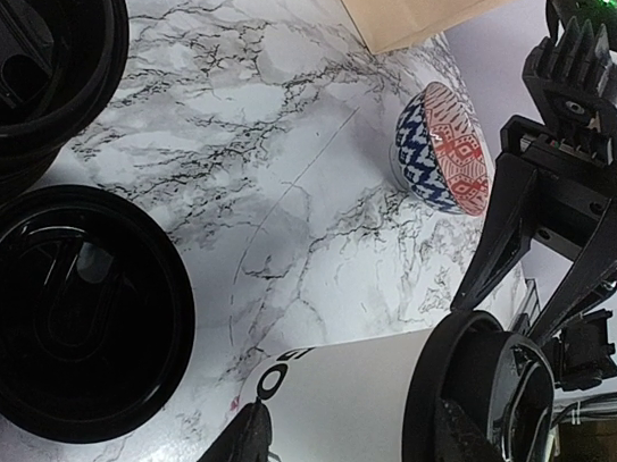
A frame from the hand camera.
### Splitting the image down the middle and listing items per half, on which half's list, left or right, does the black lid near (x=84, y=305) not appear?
right

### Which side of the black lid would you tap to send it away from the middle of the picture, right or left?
right

